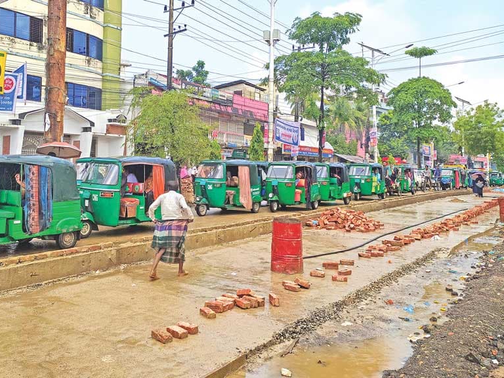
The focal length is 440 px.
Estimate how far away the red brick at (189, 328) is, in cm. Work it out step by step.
Endpoints: (177, 325), (198, 331)
Physical span ≈ 23.9 cm
Apparent span = √((198 − 177)² + (331 − 325)²) = 22 px
Depth = focal length × physical span / apparent span = 440 × 23.9 / 22 = 478.0 cm
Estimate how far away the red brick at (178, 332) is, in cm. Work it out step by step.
Endpoints: (166, 327), (186, 337)
Physical span ≈ 23.7 cm
Apparent span = √((186 − 166)² + (337 − 327)²) = 22 px
Depth = focal length × physical span / apparent span = 440 × 23.7 / 22 = 474.0 cm
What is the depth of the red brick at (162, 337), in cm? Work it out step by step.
Endpoints: (151, 336), (172, 336)
Physical span ≈ 21.9 cm
Apparent span = 172 − 151 = 21 px
Depth = focal length × physical span / apparent span = 440 × 21.9 / 21 = 458.9 cm
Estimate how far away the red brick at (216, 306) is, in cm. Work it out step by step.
Endpoints: (206, 301), (224, 311)
Physical span ≈ 25.5 cm
Apparent span = √((224 − 206)² + (311 − 301)²) = 21 px
Depth = focal length × physical span / apparent span = 440 × 25.5 / 21 = 534.3 cm
